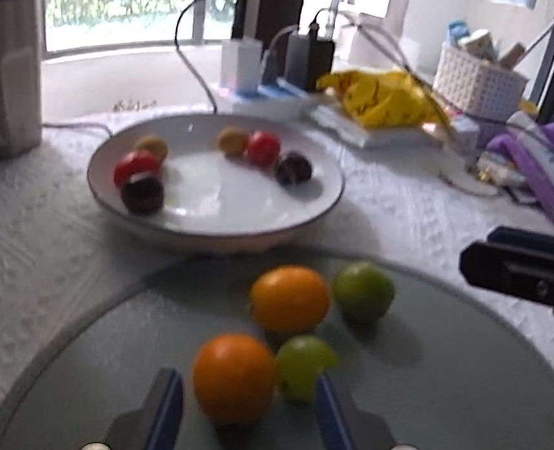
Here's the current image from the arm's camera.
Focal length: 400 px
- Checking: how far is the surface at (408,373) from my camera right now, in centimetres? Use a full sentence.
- The estimated depth of the surface at (408,373) from the camera is 18.0 centimeters.
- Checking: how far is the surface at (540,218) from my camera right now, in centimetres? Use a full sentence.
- The estimated depth of the surface at (540,218) from the camera is 35.0 centimeters.
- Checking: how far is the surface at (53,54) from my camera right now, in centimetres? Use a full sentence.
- The estimated depth of the surface at (53,54) from the camera is 148.2 centimeters.
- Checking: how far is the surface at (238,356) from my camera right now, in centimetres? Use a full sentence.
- The estimated depth of the surface at (238,356) from the camera is 14.0 centimeters.
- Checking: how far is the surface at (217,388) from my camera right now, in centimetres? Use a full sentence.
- The estimated depth of the surface at (217,388) from the camera is 13.1 centimeters.
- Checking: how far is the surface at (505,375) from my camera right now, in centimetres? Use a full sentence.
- The estimated depth of the surface at (505,375) from the camera is 18.6 centimeters.
